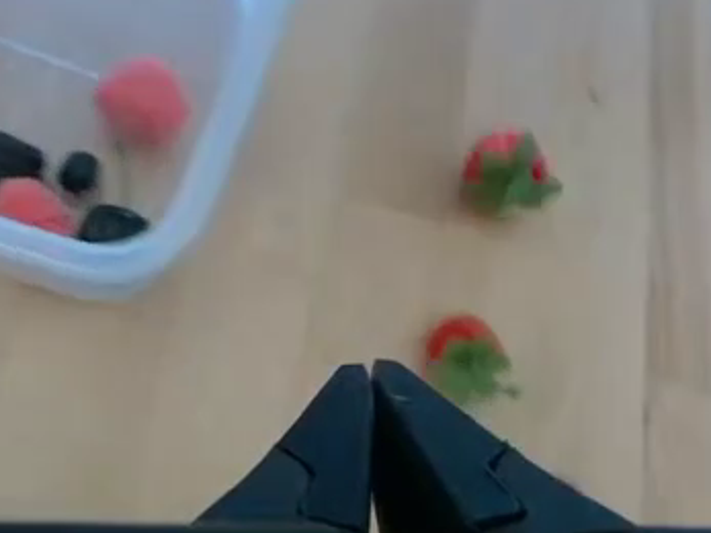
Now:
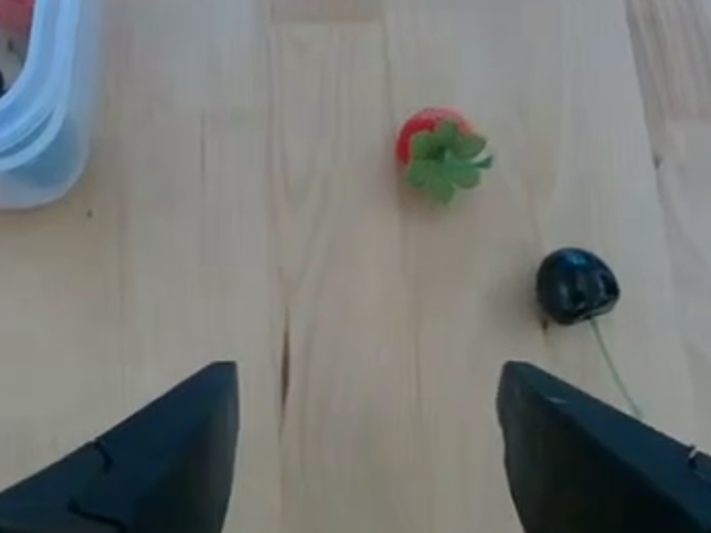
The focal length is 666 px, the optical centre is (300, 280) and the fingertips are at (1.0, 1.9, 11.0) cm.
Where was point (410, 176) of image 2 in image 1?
[438, 373]
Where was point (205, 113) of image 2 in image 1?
[275, 256]
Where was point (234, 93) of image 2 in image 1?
[305, 249]
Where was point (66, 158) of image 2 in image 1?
[143, 281]
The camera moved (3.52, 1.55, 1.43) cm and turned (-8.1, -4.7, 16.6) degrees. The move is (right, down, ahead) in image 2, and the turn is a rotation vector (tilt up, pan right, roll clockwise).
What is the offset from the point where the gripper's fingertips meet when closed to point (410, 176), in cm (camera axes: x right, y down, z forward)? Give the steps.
Match in image 1: (438, 373)
Lens distortion: small
Without the rotation = (438, 373) rotated by (8.1, 4.7, -16.6) degrees = (502, 229)
Parallax in x = 502 − 410 = 92 px
Pixels from centre = 502 − 300 = 202 px
Depth = (focal length × move right − pixels from centre × move ahead) ÷ parallax = (666 × 3.52 − 202 × 1.43) ÷ 92 = (2344.32 − 288.86) ÷ 92 = 2055.46 ÷ 92 = 22.3 cm
Right of the camera = (x − centre x) × depth ÷ focal length = (410 − 300) × 22.3 ÷ 666 = 3.7 cm
Down from the camera = (y − centre y) × depth ÷ focal length = (176 − 280) × 22.3 ÷ 666 = -3.5 cm
From the fingertips = (right, down, depth) − fingertips = (3.7, -3.5, 22.3) − (1.0, 1.9, 11.0) = (2.7, -5.4, 11.3) cm
Is that point where the fingertips would close? no
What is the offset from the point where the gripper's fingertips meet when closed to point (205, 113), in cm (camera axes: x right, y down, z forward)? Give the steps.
Match in image 1: (275, 256)
Lens distortion: small
Without the rotation = (275, 256) rotated by (8.1, 4.7, -16.6) degrees = (309, 162)
Parallax in x = 309 − 205 = 104 px
Pixels from centre = 309 − 300 = 9 px
Depth = (focal length × move right − pixels from centre × move ahead) ÷ parallax = (666 × 3.52 − 9 × 1.43) ÷ 104 = (2344.32 − 12.87) ÷ 104 = 2331.45 ÷ 104 = 22.4 cm
Right of the camera = (x − centre x) × depth ÷ focal length = (205 − 300) × 22.4 ÷ 666 = -3.2 cm
Down from the camera = (y − centre y) × depth ÷ focal length = (113 − 280) × 22.4 ÷ 666 = -5.6 cm
From the fingertips = (right, down, depth) − fingertips = (-3.2, -5.6, 22.4) − (1.0, 1.9, 11.0) = (-4.2, -7.5, 11.4) cm
Is that point where the fingertips would close? no
